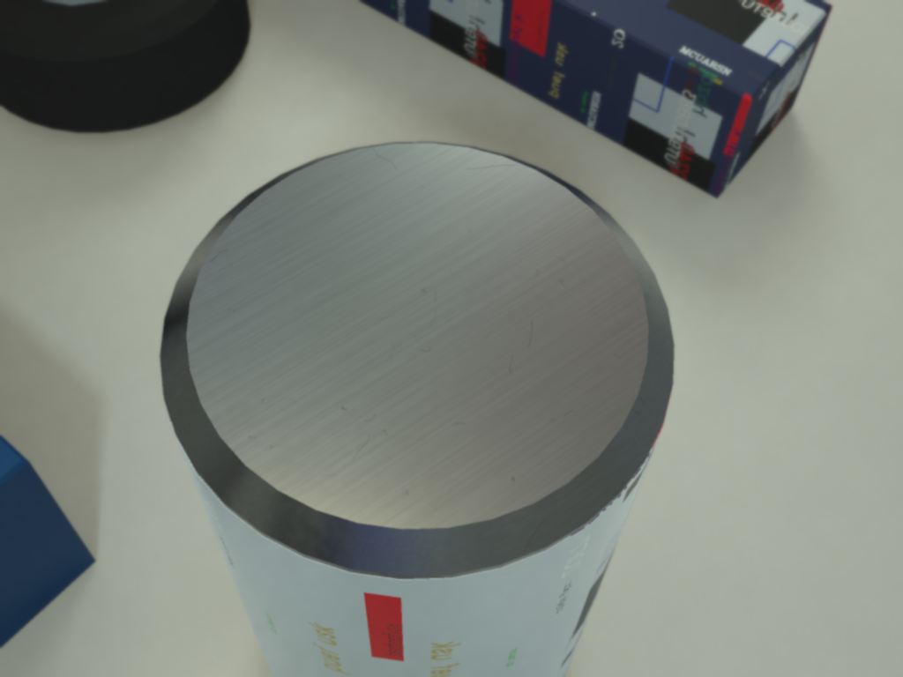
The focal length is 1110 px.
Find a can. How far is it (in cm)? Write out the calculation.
Position in the image: (417, 408)
Endpoints: (167, 409), (667, 409)
Apparent size = 667 − 167 = 500 px
Physical size ≈ 6.1 cm
Depth = focal length × physical size / apparent size = 1110 × 6.1 / 500 = 13.5 cm
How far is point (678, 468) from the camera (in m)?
0.26
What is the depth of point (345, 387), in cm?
13.3
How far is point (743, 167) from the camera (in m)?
0.32
